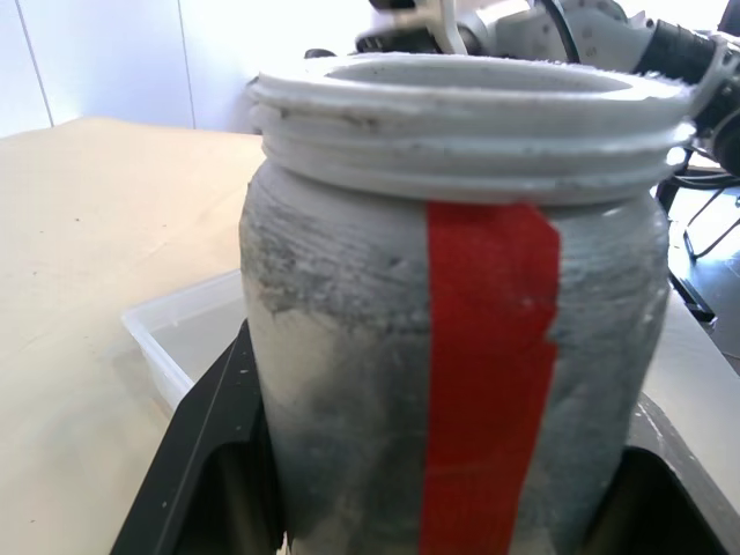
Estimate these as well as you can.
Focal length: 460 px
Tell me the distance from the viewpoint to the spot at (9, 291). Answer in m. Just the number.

0.270

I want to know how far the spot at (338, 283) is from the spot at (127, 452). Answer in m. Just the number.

0.169

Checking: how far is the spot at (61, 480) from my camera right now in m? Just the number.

0.168

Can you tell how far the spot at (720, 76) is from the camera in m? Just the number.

0.294

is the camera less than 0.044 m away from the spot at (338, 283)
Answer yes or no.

No.

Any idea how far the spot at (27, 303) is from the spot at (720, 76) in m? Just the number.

0.453

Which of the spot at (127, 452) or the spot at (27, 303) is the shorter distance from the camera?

spot at (127, 452)

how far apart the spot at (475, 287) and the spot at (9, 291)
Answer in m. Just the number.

0.314

